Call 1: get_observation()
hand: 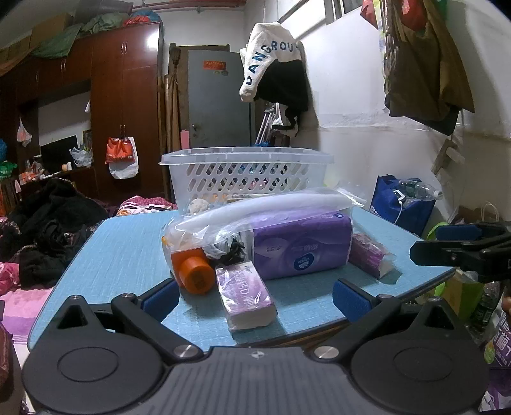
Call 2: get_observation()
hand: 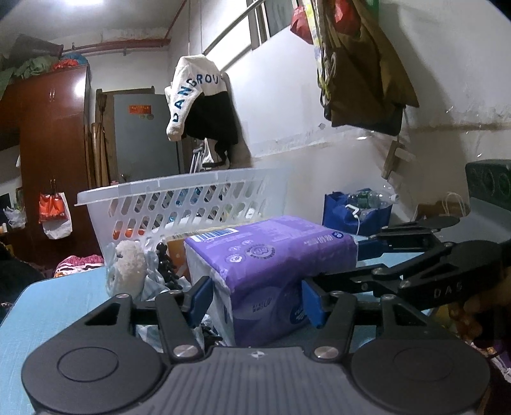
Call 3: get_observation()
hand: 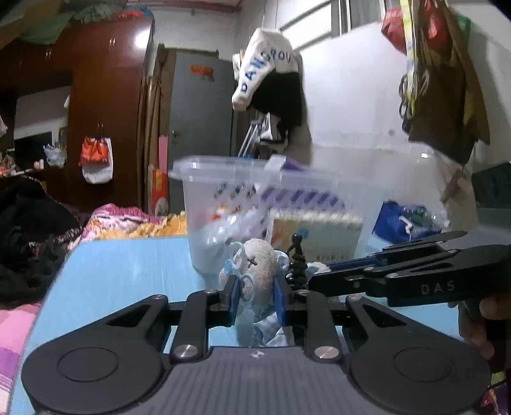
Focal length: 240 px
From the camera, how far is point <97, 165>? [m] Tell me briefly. Looking through the camera, point <97, 165> is about 1.901 meters away.
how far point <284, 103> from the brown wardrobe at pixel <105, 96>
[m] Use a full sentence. A straight line from point <284, 103> to the brown wardrobe at pixel <105, 96> would be 1.794 meters long.
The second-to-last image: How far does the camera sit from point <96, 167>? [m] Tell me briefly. The camera depth at point <96, 167> is 2.187 meters.
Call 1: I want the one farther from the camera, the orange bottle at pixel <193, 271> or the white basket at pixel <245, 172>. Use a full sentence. Of the orange bottle at pixel <193, 271> and the white basket at pixel <245, 172>, the one with the larger depth is the white basket.
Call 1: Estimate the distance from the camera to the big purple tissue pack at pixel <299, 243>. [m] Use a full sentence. The big purple tissue pack at pixel <299, 243> appears at a camera distance of 0.254 meters.
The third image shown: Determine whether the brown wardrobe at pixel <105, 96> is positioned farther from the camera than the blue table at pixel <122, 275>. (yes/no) Yes.
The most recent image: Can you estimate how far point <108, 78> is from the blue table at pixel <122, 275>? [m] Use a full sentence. The 3D distance between the blue table at pixel <122, 275> and point <108, 78> comes to 2.471 meters.
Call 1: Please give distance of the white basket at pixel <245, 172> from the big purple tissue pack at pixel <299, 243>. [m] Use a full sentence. The white basket at pixel <245, 172> and the big purple tissue pack at pixel <299, 243> are 0.160 meters apart.
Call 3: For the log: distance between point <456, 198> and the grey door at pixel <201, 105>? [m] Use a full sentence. From point <456, 198> to the grey door at pixel <201, 105> it is 2.646 meters.
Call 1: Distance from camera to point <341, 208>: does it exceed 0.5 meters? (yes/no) No.
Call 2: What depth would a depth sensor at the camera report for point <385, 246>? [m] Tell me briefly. The distance between the lens and point <385, 246> is 0.198 meters.
